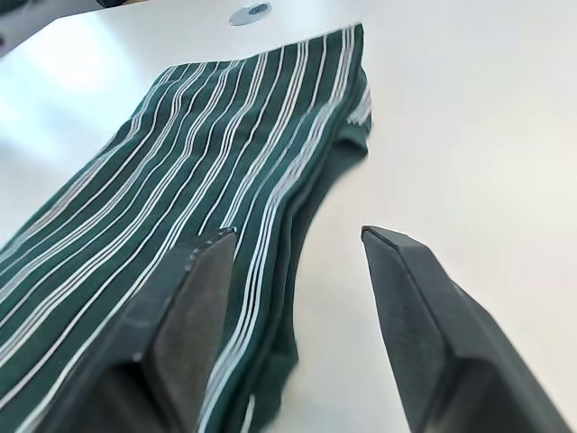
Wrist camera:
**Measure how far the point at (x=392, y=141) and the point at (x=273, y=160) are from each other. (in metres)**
It's about 0.085 m.

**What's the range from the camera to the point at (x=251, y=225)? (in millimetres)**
Close to 170 mm.

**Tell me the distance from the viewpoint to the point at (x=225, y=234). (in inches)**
That's 3.6 in.

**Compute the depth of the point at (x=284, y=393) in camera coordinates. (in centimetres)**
Roughly 12.1 cm.

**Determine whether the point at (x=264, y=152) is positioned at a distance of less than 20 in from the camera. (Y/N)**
Y

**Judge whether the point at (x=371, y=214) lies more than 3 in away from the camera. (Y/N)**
Y

